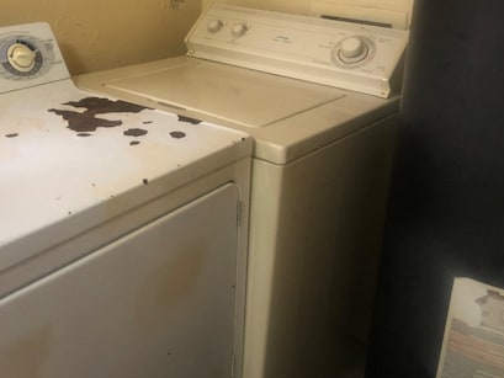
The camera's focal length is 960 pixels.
**Question:** quick check: the washer control panel at 301,47 or point 450,161 closer to cam?
A: point 450,161
B: the washer control panel at 301,47
**Answer:** A

**Question:** Could you tell me how far apart the washer lid at 223,92 and the washer control panel at 301,47 really are?
A: 0.3 m
B: 0.6 m
**Answer:** A

**Question:** i need the depth for point 447,206
A: 1.2 m
B: 0.7 m
C: 1.8 m
**Answer:** C

**Question:** Taking 5 m as the threshold, is the washer lid at 223,92 beyond it from the camera?
A: No
B: Yes
**Answer:** A

**Question:** Can you tell me which is farther away, point 484,205 or point 385,124?
A: point 385,124
B: point 484,205
**Answer:** A

**Question:** what is distance between point 385,124 and point 484,205
A: 0.4 m
B: 1.0 m
C: 0.6 m
**Answer:** A

